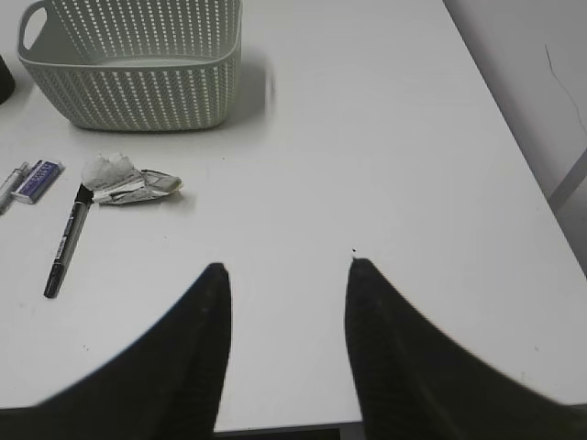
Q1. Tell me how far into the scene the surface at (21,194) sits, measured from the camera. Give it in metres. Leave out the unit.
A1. 0.405

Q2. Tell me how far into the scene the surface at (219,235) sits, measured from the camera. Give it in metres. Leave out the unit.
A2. 0.391

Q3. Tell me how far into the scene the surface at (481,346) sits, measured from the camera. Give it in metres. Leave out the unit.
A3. 0.334

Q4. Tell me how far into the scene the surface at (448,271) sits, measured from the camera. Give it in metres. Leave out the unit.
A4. 0.371

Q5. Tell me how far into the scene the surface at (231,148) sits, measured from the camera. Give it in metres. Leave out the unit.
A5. 0.456

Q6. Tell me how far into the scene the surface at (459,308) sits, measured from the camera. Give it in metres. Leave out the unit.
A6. 0.352

